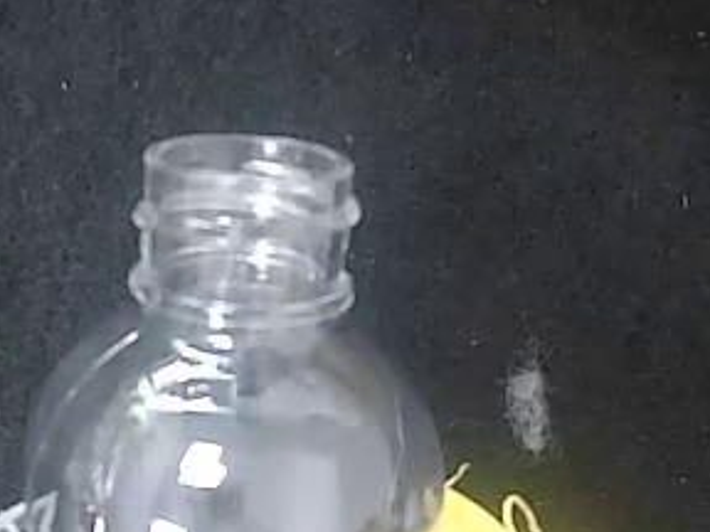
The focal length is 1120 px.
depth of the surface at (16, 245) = 0.169 m.
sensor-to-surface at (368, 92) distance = 0.176 m.
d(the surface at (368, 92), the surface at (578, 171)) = 0.034 m.
